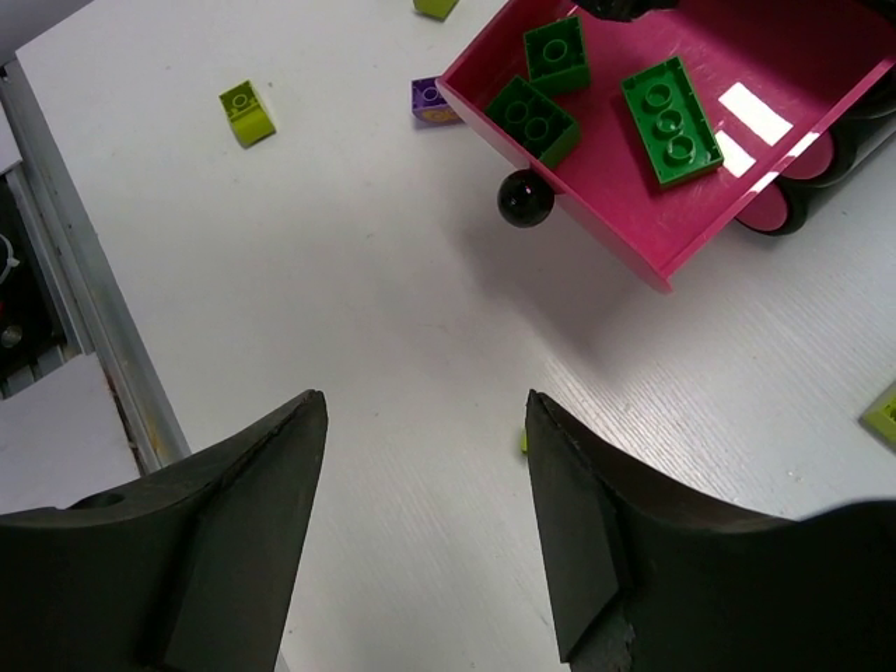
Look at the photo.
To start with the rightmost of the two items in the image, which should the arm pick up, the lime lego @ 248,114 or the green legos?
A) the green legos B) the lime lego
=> A)
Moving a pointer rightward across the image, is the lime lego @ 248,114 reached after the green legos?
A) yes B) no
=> B)
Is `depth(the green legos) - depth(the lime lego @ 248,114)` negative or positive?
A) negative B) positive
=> A)
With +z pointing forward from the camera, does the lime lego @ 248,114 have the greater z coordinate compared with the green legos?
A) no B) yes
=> B)
